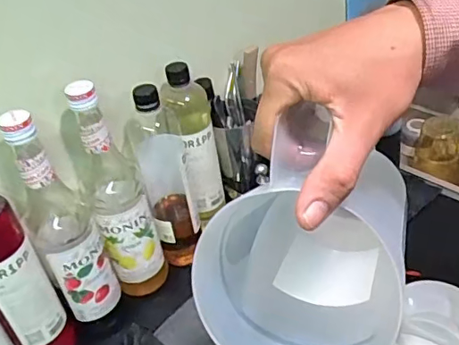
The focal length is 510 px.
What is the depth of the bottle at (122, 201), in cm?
64.7
